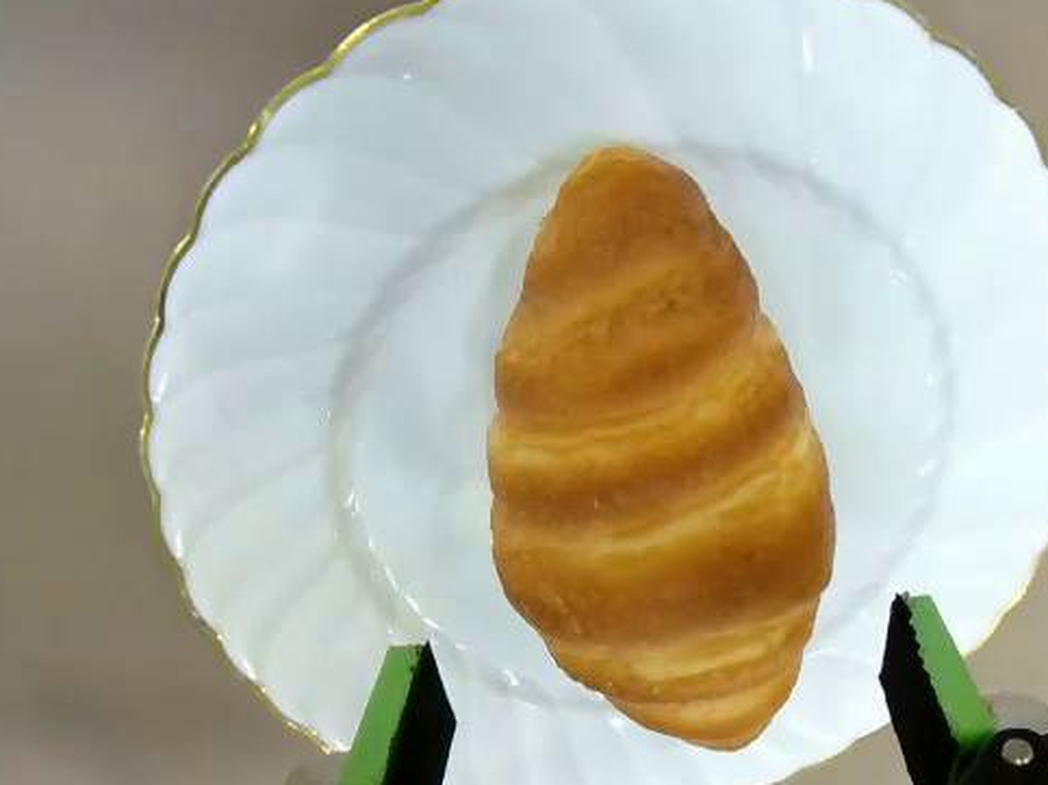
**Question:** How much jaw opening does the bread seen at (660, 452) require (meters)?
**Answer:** Close to 0.064m.

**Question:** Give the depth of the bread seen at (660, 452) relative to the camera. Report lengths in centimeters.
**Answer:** Roughly 13.4cm from the viewpoint.

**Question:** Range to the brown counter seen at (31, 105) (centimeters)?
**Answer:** 12.4cm from the camera.

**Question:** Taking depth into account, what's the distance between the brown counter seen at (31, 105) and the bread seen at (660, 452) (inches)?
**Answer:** About 5.8in apart.

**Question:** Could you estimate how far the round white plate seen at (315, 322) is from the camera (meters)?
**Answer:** 0.145m or so.

